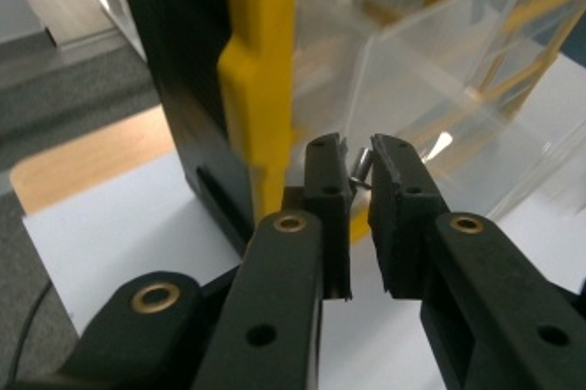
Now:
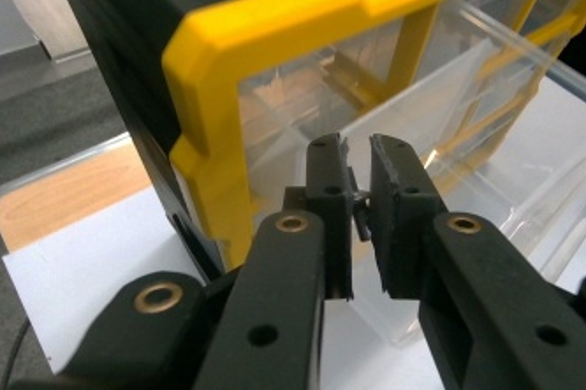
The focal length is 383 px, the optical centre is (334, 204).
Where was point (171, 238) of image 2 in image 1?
[188, 202]
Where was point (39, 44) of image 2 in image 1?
[45, 31]
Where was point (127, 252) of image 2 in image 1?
[145, 215]
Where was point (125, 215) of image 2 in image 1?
[143, 180]
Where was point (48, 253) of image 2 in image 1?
[66, 216]
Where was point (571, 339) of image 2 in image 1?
on the gripper
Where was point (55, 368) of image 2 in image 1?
[77, 325]
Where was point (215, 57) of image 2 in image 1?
out of view
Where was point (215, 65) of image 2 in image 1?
out of view
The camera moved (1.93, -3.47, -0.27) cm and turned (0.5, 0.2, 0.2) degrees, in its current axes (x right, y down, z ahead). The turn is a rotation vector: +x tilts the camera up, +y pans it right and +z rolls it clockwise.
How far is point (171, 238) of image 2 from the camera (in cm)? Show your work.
Same point in image 1: (188, 202)
Lens distortion: small
Corrected for the turn = (188, 202) rotated by (-0.5, -0.2, -0.2) degrees = (186, 206)
Disparity in y = 206 - 238 = -32 px
Pixels from centre = 206 - 204 = 2 px
Depth = (focal length · move down - pixels from centre · move ahead) / disparity = (383 · (-3.47) - 2 · (-0.27)) / (-32) = (-1329.01 - (-0.54)) / (-32) = -1328.47 / (-32) = 41.5 cm
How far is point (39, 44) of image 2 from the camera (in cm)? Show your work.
Same point in image 1: (45, 31)
Lens distortion: small
Corrected for the turn = (45, 31) rotated by (-0.5, -0.2, -0.2) degrees = (43, 36)
Disparity in y = 36 - 44 = -8 px, too small to triangulate
Estimated depth ≈ 149.8 cm
